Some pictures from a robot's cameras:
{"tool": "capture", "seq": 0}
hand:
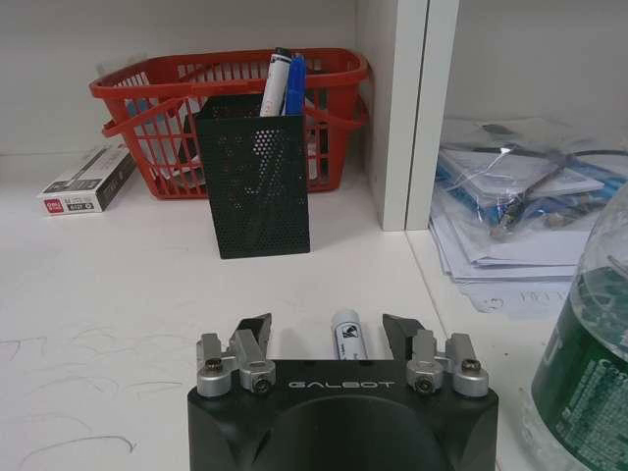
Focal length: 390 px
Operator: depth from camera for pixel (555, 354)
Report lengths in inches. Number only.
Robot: 6
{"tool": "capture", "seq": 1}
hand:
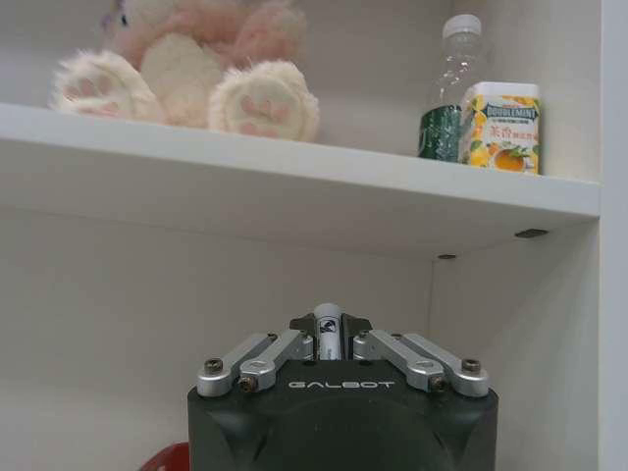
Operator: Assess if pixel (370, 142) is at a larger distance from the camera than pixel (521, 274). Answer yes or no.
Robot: yes
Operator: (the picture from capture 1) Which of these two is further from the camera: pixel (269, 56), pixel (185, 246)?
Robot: pixel (185, 246)
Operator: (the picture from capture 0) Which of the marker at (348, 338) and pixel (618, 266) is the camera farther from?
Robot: marker at (348, 338)
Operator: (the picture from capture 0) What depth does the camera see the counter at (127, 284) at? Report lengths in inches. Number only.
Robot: 11
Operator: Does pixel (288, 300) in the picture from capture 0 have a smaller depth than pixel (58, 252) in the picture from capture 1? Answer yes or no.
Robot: yes
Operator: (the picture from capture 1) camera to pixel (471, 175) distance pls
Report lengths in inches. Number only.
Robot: 8
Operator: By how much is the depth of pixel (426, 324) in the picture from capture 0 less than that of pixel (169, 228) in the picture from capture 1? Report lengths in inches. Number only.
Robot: 7
